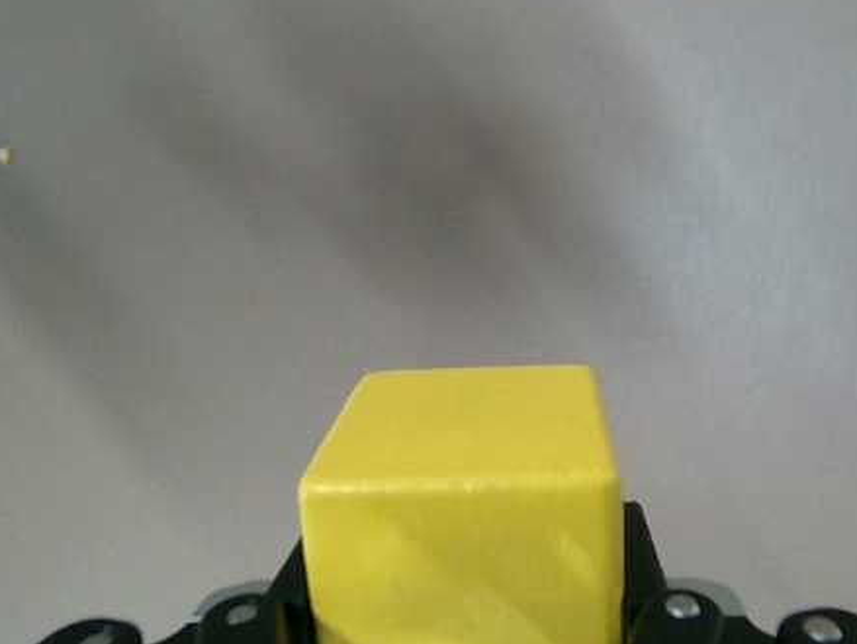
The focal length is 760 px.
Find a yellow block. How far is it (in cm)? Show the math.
Pixel: (462, 494)
Opposite edges: (304, 547), (621, 547)
Span in pixels = 621 - 304 = 317 px
Physical span: about 4.9 cm
Depth = focal length * physical span / span in pixels = 760 * 4.9 / 317 = 11.7 cm
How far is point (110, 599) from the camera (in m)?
0.35
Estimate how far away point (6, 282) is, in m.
0.33
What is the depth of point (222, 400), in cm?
33.2
